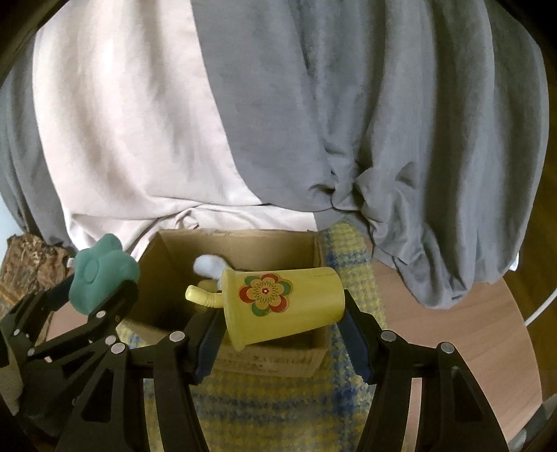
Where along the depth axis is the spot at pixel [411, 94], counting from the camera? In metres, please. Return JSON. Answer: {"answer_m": 0.203}
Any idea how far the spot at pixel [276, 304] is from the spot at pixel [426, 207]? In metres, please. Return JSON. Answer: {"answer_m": 0.437}
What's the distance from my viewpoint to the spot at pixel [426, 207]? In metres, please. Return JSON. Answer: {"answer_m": 0.381}
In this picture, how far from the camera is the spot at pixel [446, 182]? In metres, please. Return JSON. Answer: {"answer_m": 0.304}
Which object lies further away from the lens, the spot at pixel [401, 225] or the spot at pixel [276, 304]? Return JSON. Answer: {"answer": "spot at pixel [401, 225]"}
